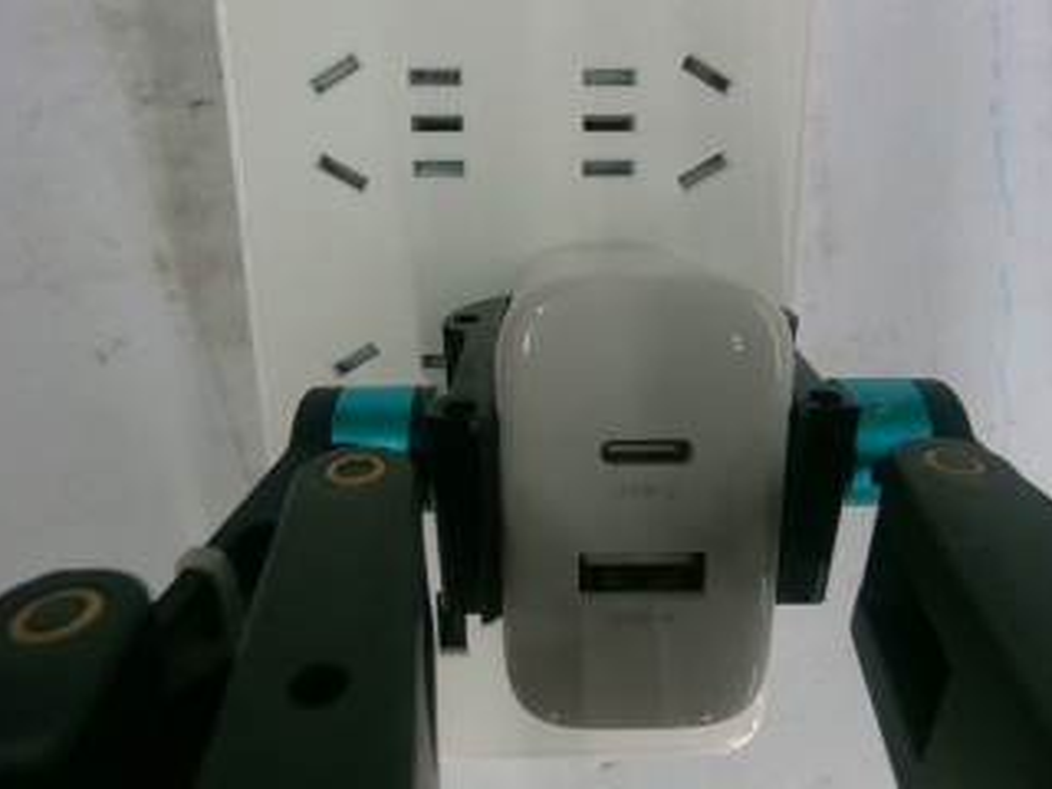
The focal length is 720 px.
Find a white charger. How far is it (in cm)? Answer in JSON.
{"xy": [645, 346], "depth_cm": 8.2}
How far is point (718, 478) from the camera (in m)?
0.09
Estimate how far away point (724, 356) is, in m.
0.08
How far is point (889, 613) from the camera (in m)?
0.08
